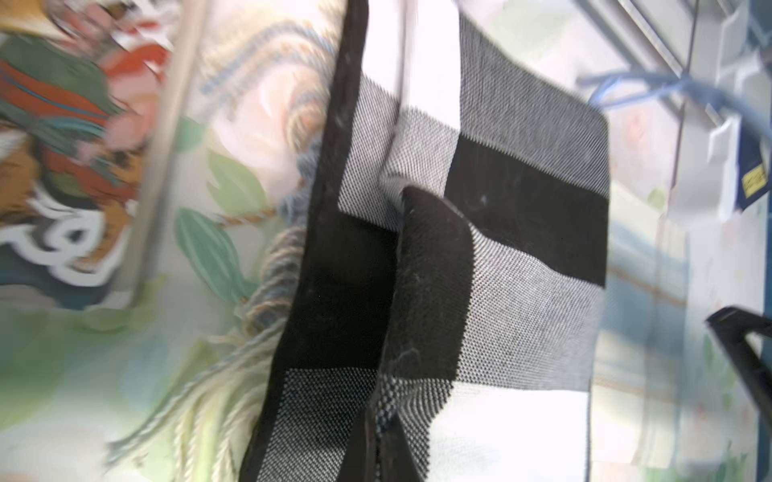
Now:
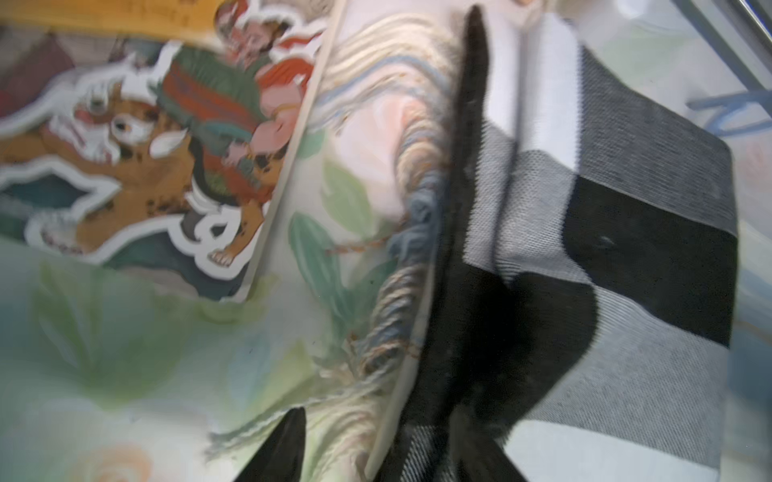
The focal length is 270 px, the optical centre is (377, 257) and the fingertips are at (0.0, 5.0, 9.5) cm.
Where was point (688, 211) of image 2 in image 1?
[565, 172]
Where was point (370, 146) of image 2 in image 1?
[259, 131]
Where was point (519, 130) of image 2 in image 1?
[401, 90]
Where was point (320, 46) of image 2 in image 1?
[179, 28]
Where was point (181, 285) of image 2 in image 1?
[39, 299]
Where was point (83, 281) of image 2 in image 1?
out of view
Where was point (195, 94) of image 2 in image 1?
[26, 88]
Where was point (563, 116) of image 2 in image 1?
[447, 80]
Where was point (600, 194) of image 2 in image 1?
[484, 154]
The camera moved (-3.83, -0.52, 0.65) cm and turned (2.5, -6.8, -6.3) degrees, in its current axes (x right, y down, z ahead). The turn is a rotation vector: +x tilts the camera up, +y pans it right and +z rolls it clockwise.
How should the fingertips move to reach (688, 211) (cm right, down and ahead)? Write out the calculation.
In image 1: (565, 172)
Lens distortion: small
Corrected for the turn = (565, 172) rotated by (-2.5, 6.8, 6.3) degrees = (623, 202)
Disparity in x = 623 - 688 = -65 px
Pixels from centre = 623 - 377 = 246 px
Depth = (focal length * move right - pixels from centre * move ahead) / disparity = (270 * (-3.83) - 246 * 0.65) / (-65) = (-1034.1 - 159.9) / (-65) = -1194 / (-65) = 18.4 cm
Right of the camera = (x - centre x) * depth / focal length = (688 - 377) * 18.4 / 270 = 21.2 cm
Down from the camera = (y - centre y) * depth / focal length = (211 - 257) * 18.4 / 270 = -3.1 cm
Offset = (right, down, depth) - fingertips = (21.2, -3.1, 18.4) - (0.0, 5.0, 9.5) = (21.2, -8.1, 8.9) cm
If I closed now, would that point be between the fingertips? no
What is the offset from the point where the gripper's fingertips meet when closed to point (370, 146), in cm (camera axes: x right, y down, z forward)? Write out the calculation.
In image 1: (259, 131)
Lens distortion: small
Corrected for the turn = (259, 131) rotated by (-2.5, 6.8, 6.3) degrees = (310, 140)
Disparity in x = 310 - 370 = -60 px
Pixels from centre = 310 - 377 = -67 px
Depth = (focal length * move right - pixels from centre * move ahead) / disparity = (270 * (-3.83) - (-67) * 0.65) / (-60) = (-1034.1 - (-43.55)) / (-60) = -990.55 / (-60) = 16.5 cm
Right of the camera: about -0.4 cm
Down from the camera: about -6.3 cm
Offset = (right, down, depth) - fingertips = (-0.4, -6.3, 16.5) - (0.0, 5.0, 9.5) = (-0.4, -11.3, 7.0) cm
If I closed now, would that point be between the fingertips? no
